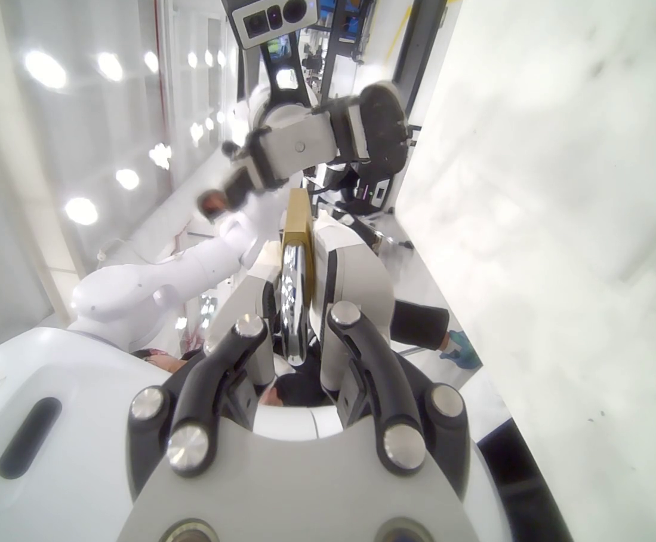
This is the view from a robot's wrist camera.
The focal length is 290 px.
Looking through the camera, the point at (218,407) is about 0.068 meters away.
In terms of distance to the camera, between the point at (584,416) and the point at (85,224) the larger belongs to the point at (85,224).
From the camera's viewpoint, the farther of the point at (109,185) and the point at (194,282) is the point at (109,185).
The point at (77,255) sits 3.578 meters from the camera.
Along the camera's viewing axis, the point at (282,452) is 0.059 meters out.
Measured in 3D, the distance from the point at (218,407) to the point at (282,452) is 0.020 meters.
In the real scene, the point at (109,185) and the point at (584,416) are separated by 5.280 meters, point to point.
